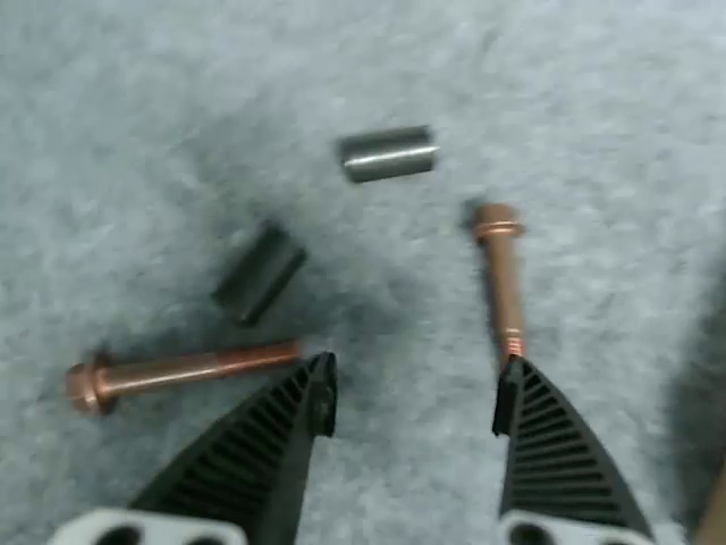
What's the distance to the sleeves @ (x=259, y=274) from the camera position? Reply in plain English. In camera coordinates, the sleeves @ (x=259, y=274) has a depth of 6.8 inches.
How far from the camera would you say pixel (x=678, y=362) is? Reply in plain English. Measured from the camera, pixel (x=678, y=362) is 7.0 inches away.
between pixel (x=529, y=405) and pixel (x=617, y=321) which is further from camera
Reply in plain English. Of pixel (x=529, y=405) and pixel (x=617, y=321), the one sitting further away is pixel (x=617, y=321).
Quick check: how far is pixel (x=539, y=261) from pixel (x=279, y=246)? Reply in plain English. In the real scene, pixel (x=539, y=261) and pixel (x=279, y=246) are separated by 3.7 inches, point to point.
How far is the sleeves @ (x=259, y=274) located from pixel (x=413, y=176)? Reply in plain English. A straight line from the sleeves @ (x=259, y=274) to pixel (x=413, y=176) would be 2.9 inches long.
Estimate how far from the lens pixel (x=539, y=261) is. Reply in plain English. Measured from the camera, pixel (x=539, y=261) is 7.5 inches away.
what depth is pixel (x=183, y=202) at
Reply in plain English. The camera is separated from pixel (x=183, y=202) by 7.7 inches.
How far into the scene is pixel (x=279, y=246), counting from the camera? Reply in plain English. Along the camera's viewing axis, pixel (x=279, y=246) is 7.0 inches out.
